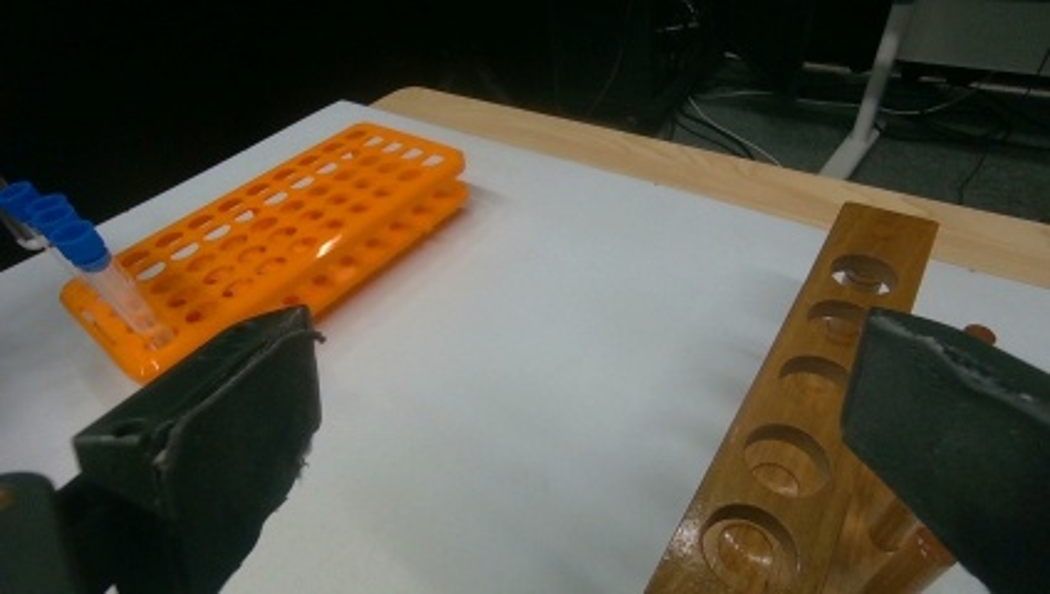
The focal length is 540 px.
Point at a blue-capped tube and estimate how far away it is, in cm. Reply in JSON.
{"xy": [75, 238], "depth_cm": 22.8}
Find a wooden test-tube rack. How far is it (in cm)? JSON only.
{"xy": [766, 538], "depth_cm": 13.8}
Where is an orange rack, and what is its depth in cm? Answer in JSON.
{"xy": [293, 238], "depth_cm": 33.2}
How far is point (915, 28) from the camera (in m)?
1.312
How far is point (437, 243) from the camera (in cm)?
38.9
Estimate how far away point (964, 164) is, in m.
1.415
